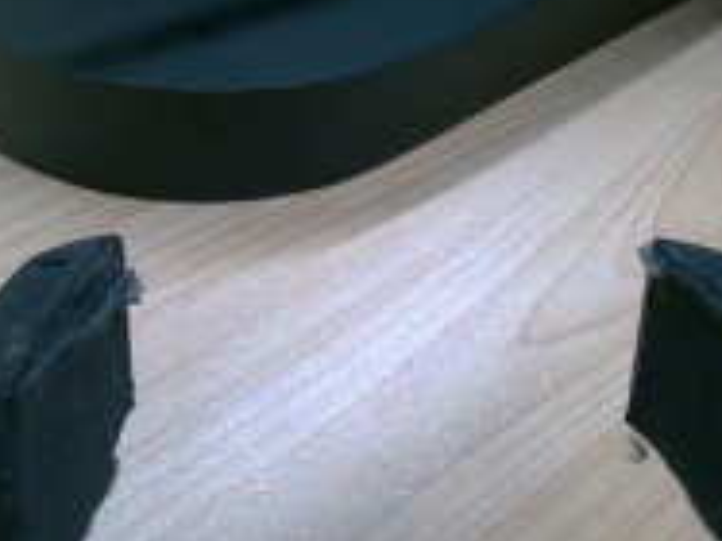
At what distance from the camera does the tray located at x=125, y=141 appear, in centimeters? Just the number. 16.9
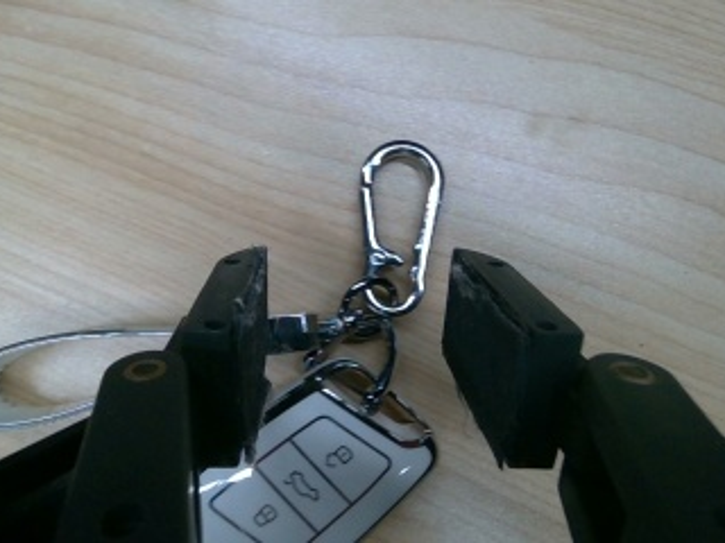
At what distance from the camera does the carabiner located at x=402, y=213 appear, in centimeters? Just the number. 13.3
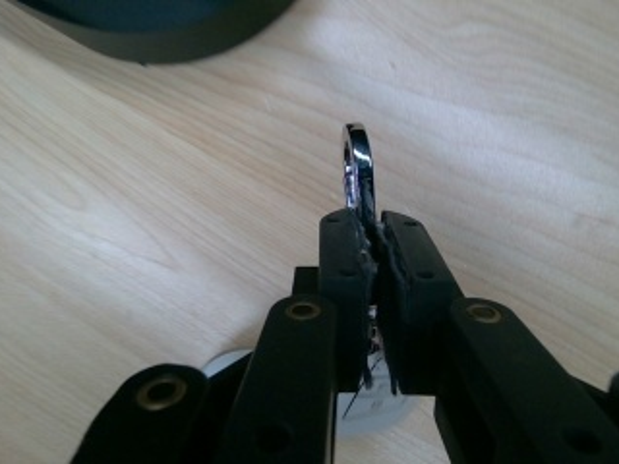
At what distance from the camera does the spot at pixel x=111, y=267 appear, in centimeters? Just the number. 19.0
